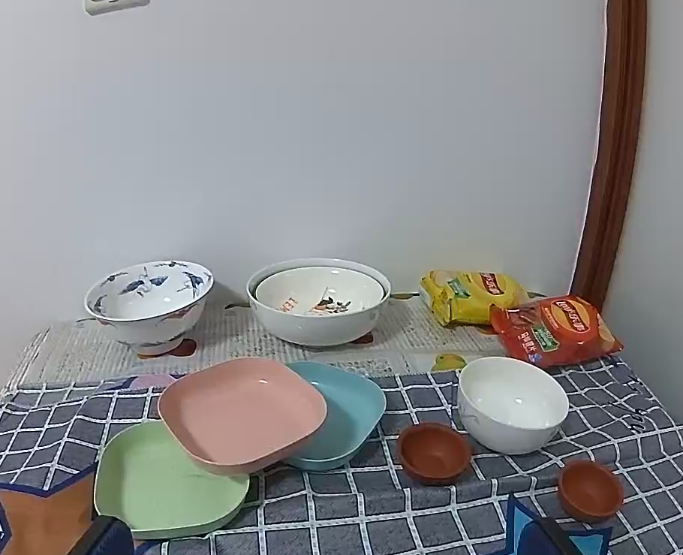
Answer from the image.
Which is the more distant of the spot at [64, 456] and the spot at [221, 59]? The spot at [221, 59]
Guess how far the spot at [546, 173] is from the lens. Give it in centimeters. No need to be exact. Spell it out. Seventy-six centimetres
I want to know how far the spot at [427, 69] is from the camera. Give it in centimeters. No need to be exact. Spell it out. Sixty-six centimetres
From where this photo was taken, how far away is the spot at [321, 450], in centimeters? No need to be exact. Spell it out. Forty-three centimetres
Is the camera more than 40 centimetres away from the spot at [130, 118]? Yes
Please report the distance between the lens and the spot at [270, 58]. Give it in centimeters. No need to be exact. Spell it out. Sixty-one centimetres
